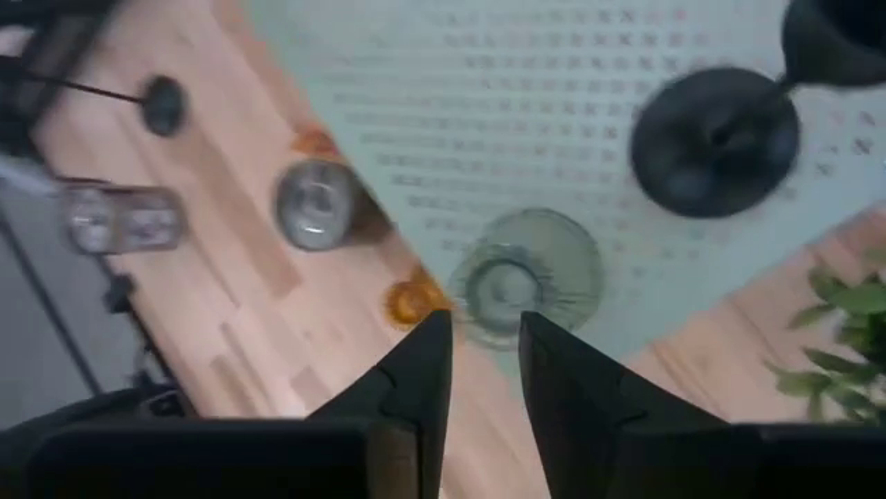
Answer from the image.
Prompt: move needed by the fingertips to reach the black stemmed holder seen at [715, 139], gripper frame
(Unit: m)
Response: The fingertips need to go 0.106 metres to the right, 0.033 metres up and 0.101 metres forward.

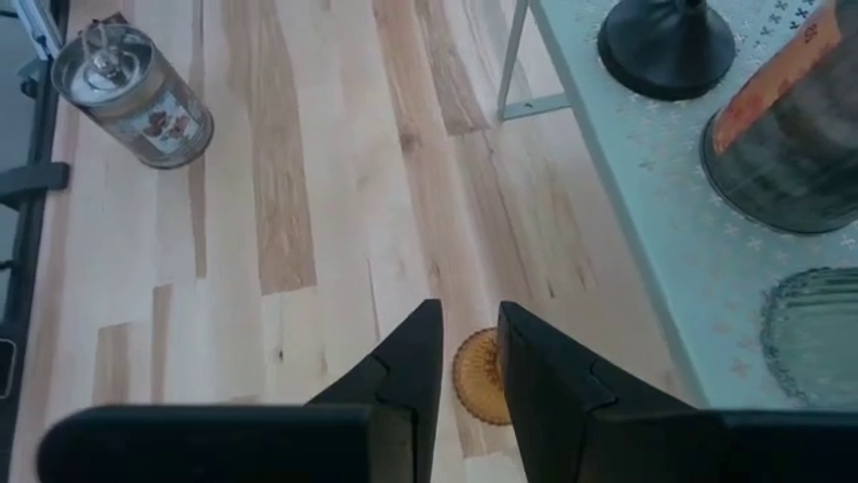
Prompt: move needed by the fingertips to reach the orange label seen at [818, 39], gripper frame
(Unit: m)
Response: The fingertips need to go 0.122 metres to the right, 0.069 metres up and 0.067 metres forward.

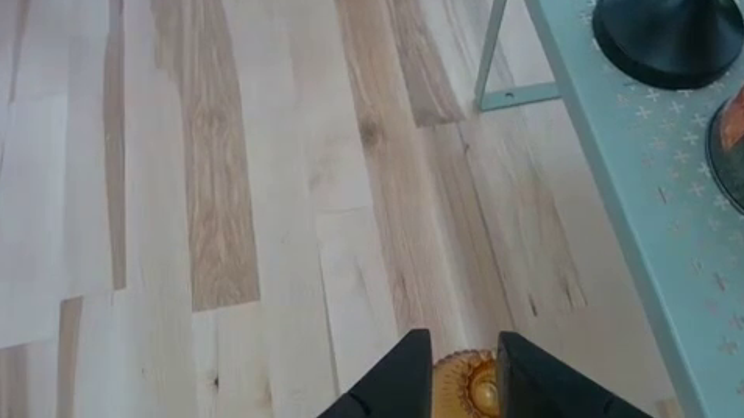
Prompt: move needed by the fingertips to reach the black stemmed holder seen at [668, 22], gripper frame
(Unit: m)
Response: The fingertips need to go 0.097 metres to the right, 0.077 metres up and 0.144 metres forward.

